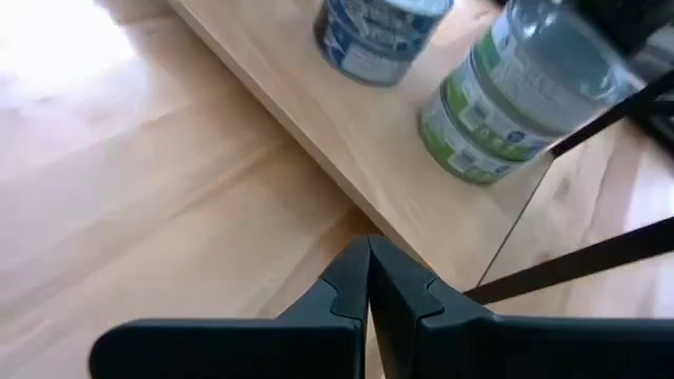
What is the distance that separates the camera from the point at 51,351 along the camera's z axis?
0.500 ft

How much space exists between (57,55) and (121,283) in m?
0.16

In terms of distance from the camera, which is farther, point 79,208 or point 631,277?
point 631,277

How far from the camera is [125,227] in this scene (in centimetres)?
18.8

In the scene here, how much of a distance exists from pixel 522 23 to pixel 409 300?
7.79 inches

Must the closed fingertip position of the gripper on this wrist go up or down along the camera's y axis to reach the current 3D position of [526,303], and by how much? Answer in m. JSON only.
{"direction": "down", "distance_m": 0.069}

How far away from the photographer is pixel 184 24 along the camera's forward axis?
0.909ft

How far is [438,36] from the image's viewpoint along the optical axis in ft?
1.41

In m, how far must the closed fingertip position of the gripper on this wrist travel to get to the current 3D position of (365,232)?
0.14

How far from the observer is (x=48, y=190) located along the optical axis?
0.18 m

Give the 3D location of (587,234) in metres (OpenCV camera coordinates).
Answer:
(0.251, 0.042, 0.342)

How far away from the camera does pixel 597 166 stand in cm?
41.7

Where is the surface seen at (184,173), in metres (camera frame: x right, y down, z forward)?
(-0.098, -0.012, 0.216)

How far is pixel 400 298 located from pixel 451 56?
1.356 ft

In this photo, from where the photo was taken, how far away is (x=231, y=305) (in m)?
0.19

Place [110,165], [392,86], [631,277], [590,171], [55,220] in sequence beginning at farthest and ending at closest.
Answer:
[590,171]
[631,277]
[392,86]
[110,165]
[55,220]

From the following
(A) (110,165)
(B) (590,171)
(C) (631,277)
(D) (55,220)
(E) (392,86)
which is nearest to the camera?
(D) (55,220)

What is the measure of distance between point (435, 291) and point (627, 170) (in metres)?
0.52

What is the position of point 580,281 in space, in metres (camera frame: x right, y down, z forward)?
(0.218, 0.081, 0.305)

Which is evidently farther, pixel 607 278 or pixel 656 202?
pixel 656 202

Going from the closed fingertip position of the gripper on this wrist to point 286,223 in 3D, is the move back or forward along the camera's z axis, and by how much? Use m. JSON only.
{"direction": "forward", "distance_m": 0.117}

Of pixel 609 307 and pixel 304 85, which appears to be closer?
pixel 304 85

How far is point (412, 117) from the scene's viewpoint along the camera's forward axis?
10.39 inches

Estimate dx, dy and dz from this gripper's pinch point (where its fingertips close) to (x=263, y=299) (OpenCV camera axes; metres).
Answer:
(-0.054, 0.043, 0.088)

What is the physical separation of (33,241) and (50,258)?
12 millimetres

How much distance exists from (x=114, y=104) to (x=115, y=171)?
0.05 meters

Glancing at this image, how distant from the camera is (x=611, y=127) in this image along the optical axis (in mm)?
487
